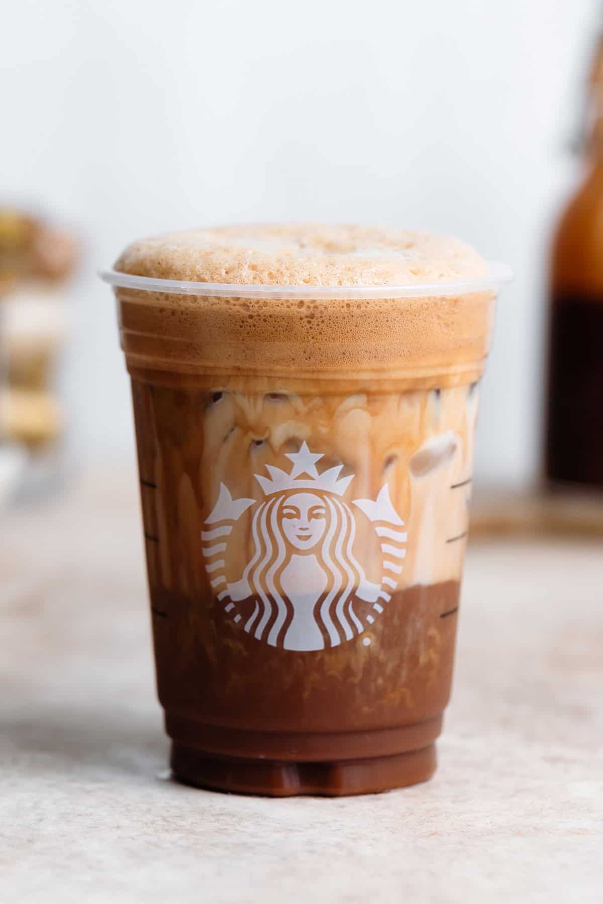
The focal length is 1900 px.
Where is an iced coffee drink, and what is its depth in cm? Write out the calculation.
Location: (305, 492)
Endpoints: (305, 225), (305, 790)
Size in pixels = 790 − 225 = 565 px
True size ≈ 13.4 cm
Depth = focal length × true size ÷ size in pixels = 1900 × 13.4 ÷ 565 = 45.1 cm
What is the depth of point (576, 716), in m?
0.540
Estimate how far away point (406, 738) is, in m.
0.468
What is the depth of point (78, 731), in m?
0.521
